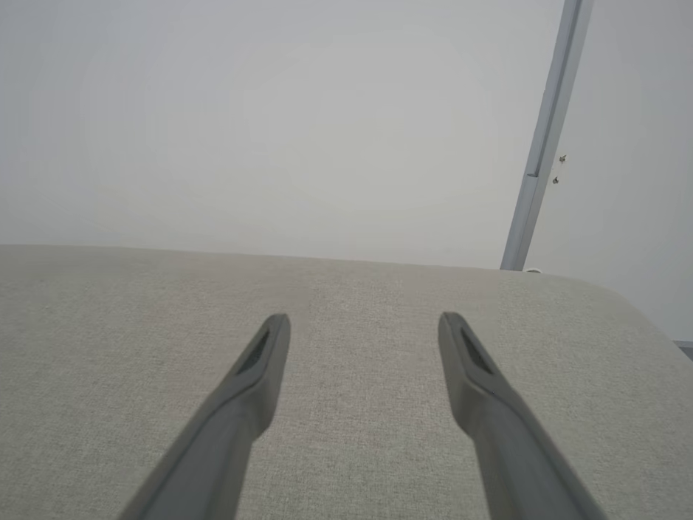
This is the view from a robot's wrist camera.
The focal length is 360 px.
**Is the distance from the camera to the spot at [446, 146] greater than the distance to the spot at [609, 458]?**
yes

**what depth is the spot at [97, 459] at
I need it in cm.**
About 24.3cm.

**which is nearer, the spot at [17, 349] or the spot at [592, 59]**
the spot at [17, 349]

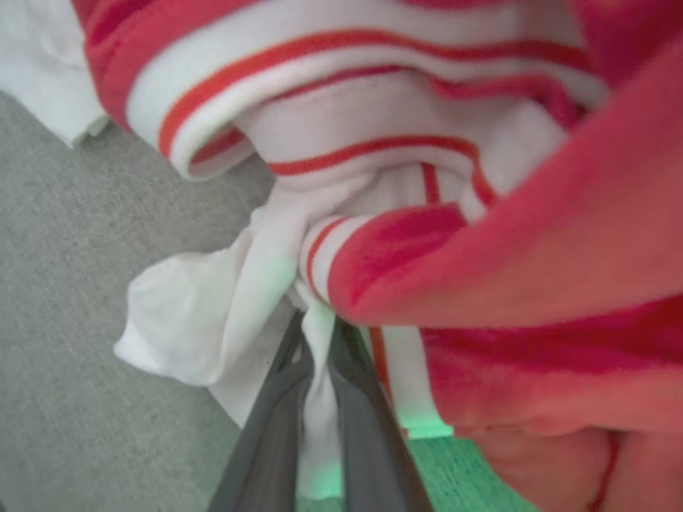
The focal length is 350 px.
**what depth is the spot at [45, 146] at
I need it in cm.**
About 10.5cm.

